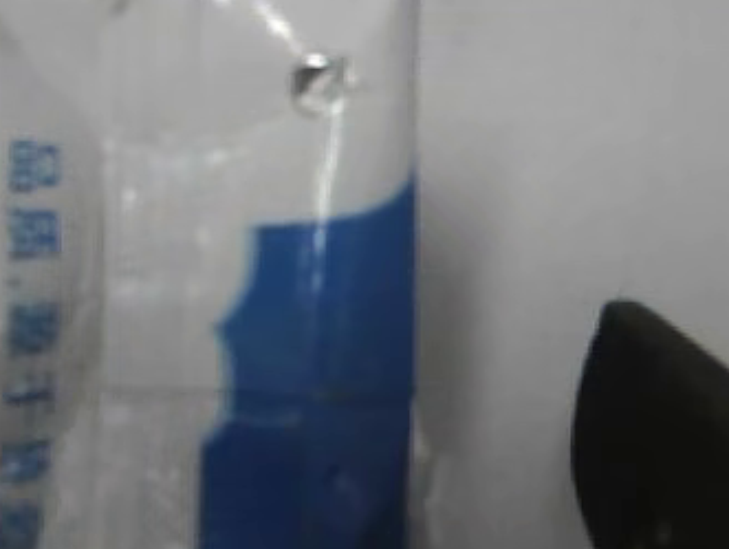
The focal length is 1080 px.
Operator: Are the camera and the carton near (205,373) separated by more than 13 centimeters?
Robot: No.
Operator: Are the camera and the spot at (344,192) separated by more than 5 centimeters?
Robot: Yes.
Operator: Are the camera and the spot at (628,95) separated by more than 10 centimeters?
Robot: Yes.
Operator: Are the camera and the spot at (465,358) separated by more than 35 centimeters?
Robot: No.
